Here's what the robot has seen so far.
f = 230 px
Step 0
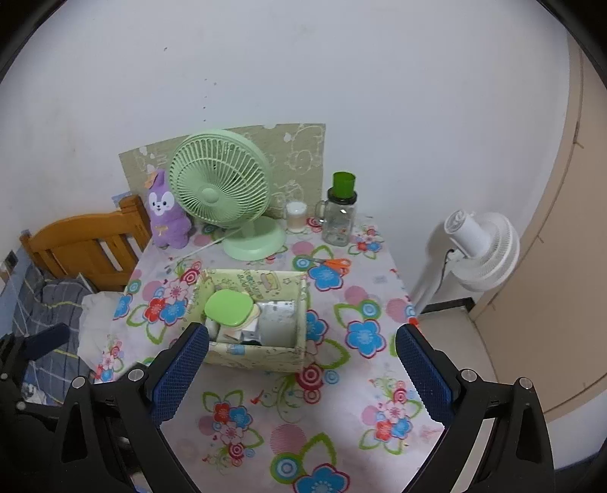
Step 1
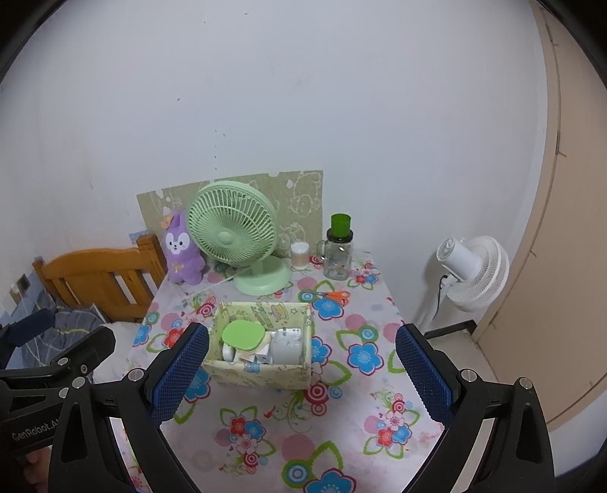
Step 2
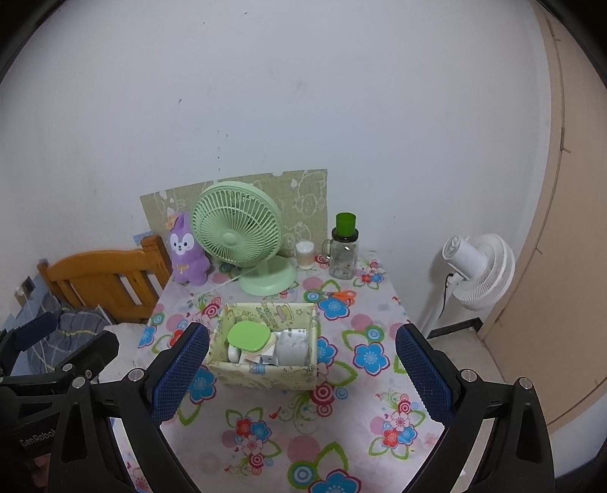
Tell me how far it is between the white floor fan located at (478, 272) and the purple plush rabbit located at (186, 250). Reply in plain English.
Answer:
It comes to 0.950 metres.
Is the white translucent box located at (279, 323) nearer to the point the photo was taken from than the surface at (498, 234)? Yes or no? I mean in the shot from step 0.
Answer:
Yes.
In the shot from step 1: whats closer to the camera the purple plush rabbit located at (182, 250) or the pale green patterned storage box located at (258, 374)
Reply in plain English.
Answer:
I'd say the pale green patterned storage box.
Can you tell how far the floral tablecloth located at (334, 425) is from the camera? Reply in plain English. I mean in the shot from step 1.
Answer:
It's roughly 0.346 metres from the lens.
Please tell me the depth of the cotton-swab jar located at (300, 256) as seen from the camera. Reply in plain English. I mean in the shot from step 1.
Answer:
Roughly 0.696 metres.
